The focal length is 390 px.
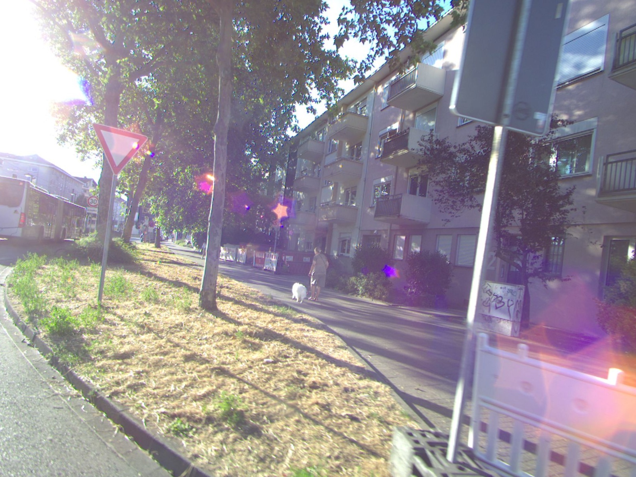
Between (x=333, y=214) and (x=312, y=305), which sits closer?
(x=312, y=305)

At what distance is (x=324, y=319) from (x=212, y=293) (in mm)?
2657

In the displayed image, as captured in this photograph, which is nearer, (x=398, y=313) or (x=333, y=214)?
(x=398, y=313)

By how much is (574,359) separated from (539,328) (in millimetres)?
3768

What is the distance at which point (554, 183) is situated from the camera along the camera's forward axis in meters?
9.85

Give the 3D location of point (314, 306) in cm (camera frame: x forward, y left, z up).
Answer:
(1037, 9, -173)

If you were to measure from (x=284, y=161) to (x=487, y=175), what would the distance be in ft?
86.9

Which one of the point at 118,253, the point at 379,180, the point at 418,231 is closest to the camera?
the point at 118,253

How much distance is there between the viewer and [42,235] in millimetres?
21815

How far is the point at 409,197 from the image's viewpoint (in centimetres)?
1697

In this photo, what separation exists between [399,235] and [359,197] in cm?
530

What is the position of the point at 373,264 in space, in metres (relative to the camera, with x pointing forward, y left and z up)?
(17.22, -2.43, -1.12)

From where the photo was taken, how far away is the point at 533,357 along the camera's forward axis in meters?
6.87

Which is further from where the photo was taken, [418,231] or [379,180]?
[379,180]

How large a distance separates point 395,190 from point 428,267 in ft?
24.0

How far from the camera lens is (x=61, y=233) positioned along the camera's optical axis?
26.3m

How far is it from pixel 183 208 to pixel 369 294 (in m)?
24.2

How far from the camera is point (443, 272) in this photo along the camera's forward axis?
1406 cm

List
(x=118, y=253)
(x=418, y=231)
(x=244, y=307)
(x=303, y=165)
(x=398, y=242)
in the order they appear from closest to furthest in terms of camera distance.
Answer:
(x=244, y=307) < (x=118, y=253) < (x=418, y=231) < (x=398, y=242) < (x=303, y=165)

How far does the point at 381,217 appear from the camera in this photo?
1849 centimetres

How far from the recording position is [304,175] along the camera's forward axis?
118ft

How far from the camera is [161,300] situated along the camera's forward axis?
7.65 metres

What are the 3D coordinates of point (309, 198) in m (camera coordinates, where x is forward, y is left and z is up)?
(33.62, 0.74, 3.29)
